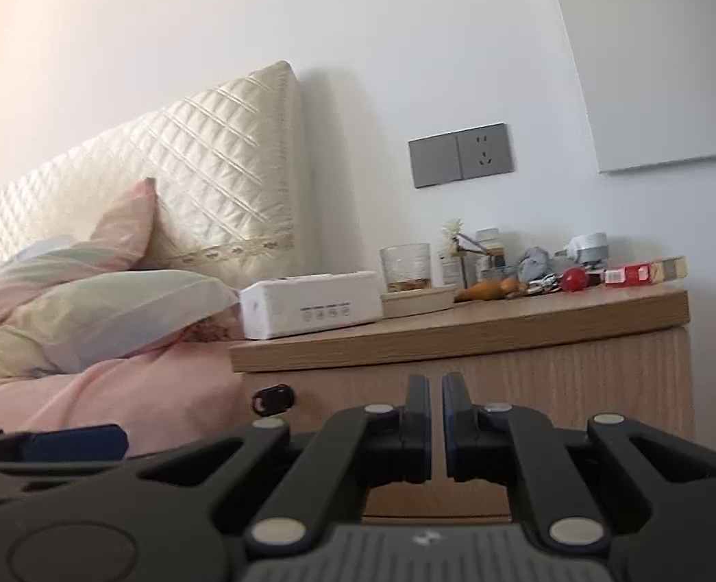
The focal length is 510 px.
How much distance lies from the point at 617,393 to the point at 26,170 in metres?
1.639

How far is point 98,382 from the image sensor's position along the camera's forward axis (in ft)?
1.521

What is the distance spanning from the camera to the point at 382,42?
0.881m

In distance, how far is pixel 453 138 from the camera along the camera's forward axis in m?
0.842

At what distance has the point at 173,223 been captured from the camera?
89.6cm

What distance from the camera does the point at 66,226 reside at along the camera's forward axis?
1.008 meters

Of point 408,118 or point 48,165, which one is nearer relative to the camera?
point 408,118

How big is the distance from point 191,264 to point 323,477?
853 mm

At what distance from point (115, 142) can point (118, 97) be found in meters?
0.233

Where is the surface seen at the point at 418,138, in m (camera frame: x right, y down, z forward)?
(0.104, -0.268, 0.865)

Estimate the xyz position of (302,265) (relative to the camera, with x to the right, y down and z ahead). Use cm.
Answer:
(-9.3, -4.2, 84.8)

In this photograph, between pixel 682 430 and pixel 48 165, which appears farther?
pixel 48 165

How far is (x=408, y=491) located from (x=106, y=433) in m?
0.277

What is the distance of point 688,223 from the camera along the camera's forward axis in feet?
2.284

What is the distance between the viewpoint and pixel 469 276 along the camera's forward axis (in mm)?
794

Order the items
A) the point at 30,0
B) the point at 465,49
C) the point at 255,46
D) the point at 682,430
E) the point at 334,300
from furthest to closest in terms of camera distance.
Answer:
the point at 30,0 → the point at 255,46 → the point at 465,49 → the point at 334,300 → the point at 682,430

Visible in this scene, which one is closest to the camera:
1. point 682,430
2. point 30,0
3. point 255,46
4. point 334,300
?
point 682,430

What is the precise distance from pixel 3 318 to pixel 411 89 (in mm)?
752

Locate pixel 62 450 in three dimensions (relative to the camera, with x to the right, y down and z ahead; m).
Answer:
(-0.138, 0.074, 0.198)

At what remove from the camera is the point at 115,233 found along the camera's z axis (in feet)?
2.759

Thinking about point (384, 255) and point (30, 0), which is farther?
point (30, 0)

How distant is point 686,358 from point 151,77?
1.225m

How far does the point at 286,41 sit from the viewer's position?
3.141 ft
